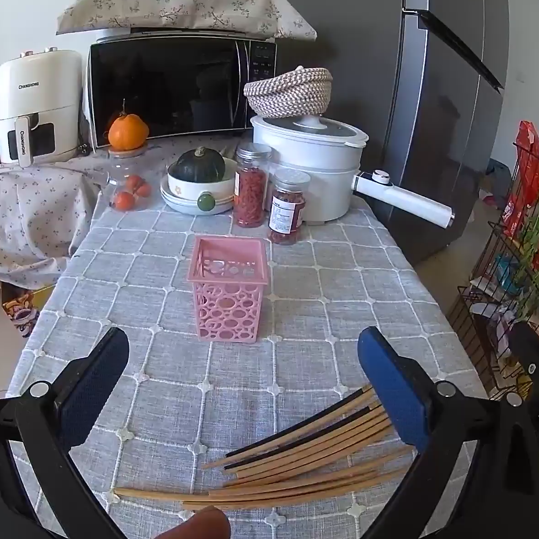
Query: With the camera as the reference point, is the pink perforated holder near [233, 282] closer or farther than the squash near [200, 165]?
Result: Closer
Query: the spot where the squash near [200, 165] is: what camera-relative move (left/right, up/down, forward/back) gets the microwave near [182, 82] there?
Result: 0.056 m right, 0.219 m down, 0.027 m back
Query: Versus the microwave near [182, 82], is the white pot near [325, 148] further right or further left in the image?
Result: Right
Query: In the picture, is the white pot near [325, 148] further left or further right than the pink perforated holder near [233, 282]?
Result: Right
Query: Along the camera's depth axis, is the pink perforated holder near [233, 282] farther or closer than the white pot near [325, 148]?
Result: Closer
